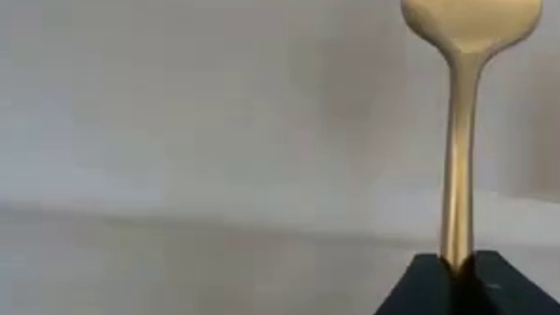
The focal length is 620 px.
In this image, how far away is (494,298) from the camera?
7.9 centimetres

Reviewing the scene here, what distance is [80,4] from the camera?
136mm

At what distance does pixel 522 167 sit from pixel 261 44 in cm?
6.9

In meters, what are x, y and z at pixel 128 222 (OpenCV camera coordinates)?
(-0.030, 0.013, 0.130)

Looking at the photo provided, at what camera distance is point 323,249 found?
0.13 meters

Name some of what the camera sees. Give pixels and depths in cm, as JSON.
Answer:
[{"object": "gold fork", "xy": [467, 16], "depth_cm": 10.1}]

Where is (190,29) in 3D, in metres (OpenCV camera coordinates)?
(-0.018, -0.028, 0.138)

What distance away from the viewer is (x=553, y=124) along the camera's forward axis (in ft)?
0.48

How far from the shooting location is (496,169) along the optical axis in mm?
143

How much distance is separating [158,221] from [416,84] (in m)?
0.07

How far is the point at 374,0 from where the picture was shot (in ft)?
0.48

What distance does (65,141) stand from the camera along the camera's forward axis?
0.13 m

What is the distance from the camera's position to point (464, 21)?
3.97 inches

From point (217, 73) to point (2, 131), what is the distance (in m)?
0.04

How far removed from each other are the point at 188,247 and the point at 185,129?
0.081 feet
